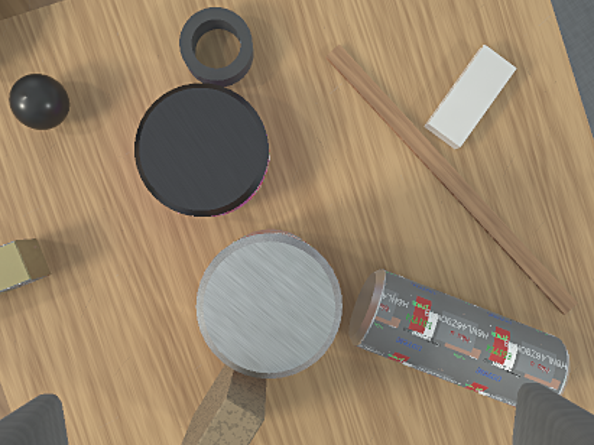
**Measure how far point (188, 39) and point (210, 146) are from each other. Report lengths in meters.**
0.07 m

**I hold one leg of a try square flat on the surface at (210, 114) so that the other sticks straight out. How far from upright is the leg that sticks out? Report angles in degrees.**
0°

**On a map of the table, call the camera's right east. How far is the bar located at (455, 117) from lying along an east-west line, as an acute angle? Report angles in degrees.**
54°

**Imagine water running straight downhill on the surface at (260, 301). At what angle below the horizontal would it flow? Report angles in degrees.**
0°

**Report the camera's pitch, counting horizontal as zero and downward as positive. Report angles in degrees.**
88°

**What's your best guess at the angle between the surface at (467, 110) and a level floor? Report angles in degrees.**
0°

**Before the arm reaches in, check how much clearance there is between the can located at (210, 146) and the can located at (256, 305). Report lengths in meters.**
0.02 m

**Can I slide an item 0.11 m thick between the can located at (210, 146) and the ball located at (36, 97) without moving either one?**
no

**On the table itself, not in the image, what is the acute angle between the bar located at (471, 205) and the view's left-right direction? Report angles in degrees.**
47°

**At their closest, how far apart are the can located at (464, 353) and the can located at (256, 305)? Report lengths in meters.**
0.02 m

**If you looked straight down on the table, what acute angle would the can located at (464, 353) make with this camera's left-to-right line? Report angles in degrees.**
21°

